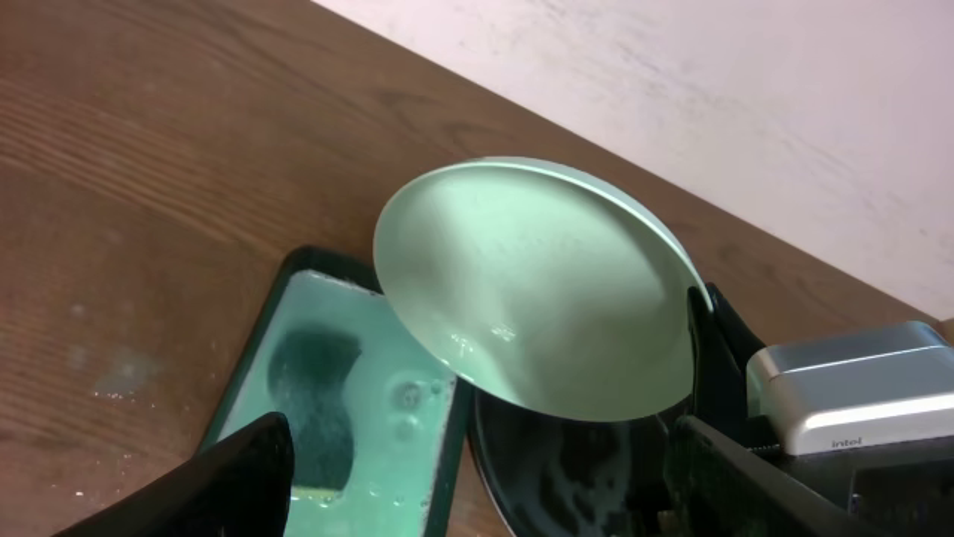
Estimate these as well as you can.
- How far would my fingertips travel in a straight line to get to the wet teal rectangular tray at (336,367), in inches? Round it. Write numbers in words.
- fourteen inches
